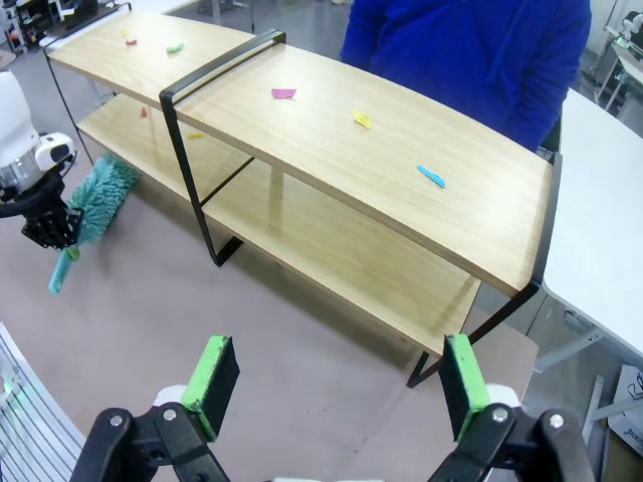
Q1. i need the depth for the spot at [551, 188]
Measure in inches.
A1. 12.7 inches

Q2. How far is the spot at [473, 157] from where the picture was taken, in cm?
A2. 35.2 centimeters

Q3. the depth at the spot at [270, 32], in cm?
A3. 44.1 centimeters

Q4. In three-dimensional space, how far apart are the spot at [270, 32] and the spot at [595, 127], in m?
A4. 1.337 meters

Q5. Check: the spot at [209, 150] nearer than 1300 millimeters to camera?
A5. yes

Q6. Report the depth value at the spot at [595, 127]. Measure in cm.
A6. 109.0 centimeters

